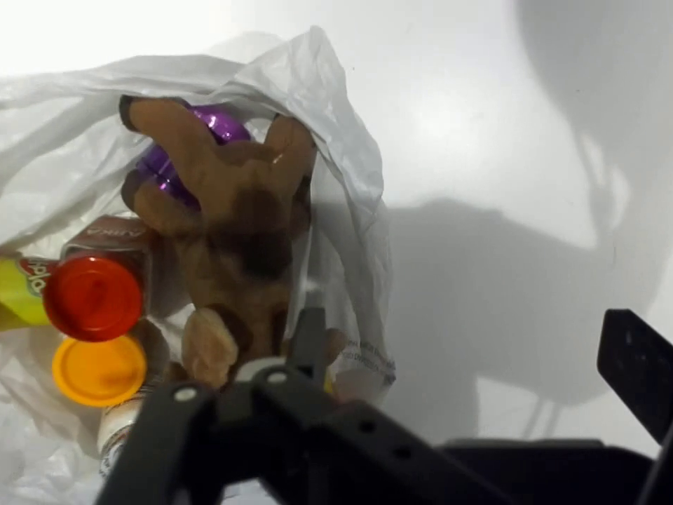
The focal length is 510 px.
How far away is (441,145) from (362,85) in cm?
7.3

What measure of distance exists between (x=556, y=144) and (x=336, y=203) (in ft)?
0.609

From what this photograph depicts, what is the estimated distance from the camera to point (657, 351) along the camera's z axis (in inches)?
4.90

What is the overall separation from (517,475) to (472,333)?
1.157ft

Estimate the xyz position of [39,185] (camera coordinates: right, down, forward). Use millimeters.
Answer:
(-163, -37, 294)

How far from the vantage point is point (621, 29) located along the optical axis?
37.9 cm

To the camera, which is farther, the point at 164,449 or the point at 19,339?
the point at 19,339

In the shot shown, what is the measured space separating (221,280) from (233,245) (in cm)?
2.0

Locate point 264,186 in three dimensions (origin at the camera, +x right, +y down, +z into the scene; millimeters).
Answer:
(-38, -35, 274)

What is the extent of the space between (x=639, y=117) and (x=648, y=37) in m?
0.060

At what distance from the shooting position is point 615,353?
146 mm

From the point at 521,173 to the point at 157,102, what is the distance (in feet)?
0.882

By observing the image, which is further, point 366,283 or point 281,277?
point 366,283

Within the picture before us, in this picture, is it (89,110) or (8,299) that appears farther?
(8,299)

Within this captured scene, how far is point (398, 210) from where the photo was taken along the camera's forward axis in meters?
0.385

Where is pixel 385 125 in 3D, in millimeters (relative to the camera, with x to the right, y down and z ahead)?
(36, -90, 366)

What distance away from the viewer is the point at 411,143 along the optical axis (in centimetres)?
37.3

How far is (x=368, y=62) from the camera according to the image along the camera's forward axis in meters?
0.351

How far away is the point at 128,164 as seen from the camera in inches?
12.09

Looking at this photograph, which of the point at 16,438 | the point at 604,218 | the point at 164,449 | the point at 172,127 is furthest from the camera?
the point at 604,218

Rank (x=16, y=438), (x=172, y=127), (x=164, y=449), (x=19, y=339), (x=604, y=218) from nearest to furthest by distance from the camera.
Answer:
1. (x=164, y=449)
2. (x=172, y=127)
3. (x=16, y=438)
4. (x=19, y=339)
5. (x=604, y=218)

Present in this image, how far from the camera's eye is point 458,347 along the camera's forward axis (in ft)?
1.405

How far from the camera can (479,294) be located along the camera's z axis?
1.375 ft
